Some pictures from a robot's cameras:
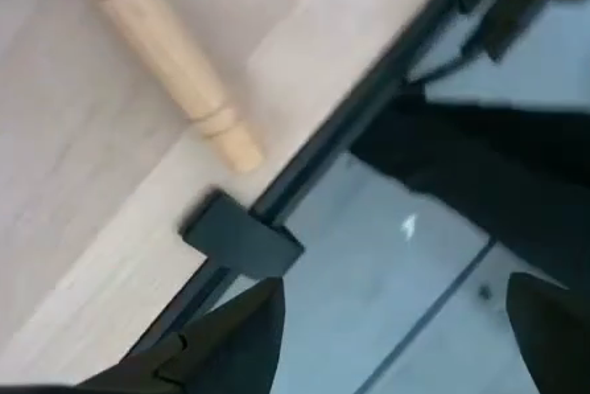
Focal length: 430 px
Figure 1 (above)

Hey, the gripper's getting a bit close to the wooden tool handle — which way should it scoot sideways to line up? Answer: left
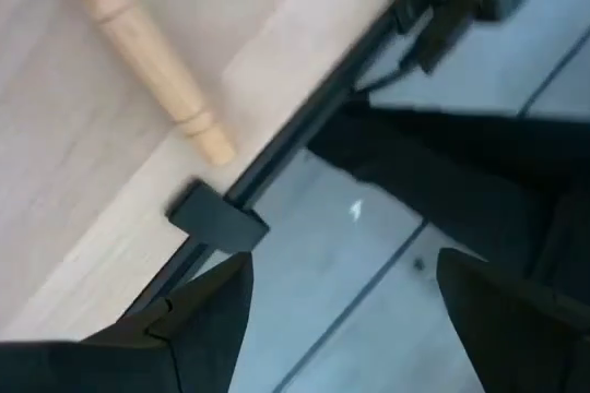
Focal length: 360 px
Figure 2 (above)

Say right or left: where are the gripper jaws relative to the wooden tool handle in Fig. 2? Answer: right
